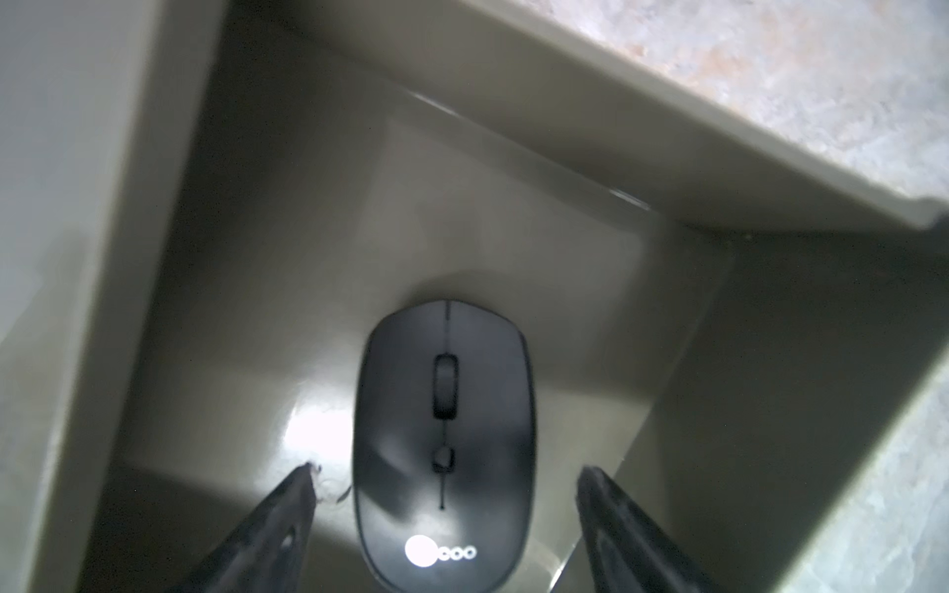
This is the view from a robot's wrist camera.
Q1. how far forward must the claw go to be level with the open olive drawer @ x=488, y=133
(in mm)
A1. Close to 57 millimetres.

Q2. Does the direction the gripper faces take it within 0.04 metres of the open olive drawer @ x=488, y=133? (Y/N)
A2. N

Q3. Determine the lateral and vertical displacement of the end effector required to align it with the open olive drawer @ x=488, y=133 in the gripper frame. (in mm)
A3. Shift 10 millimetres right and 84 millimetres up.

